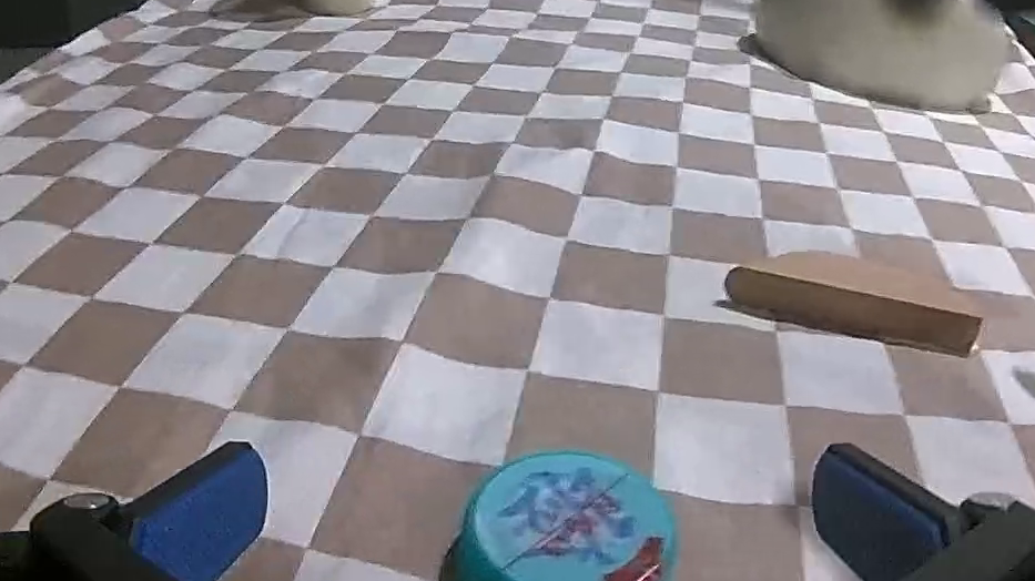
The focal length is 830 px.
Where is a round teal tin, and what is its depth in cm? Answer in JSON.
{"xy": [565, 552], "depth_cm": 16.6}
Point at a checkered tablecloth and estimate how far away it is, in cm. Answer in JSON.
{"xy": [364, 248], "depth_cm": 29.6}
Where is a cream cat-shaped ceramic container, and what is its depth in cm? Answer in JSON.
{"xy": [886, 27], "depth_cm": 46.8}
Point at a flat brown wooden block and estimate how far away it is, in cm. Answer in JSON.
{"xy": [853, 306], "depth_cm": 26.8}
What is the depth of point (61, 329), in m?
0.239
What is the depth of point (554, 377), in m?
0.242
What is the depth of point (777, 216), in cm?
34.1
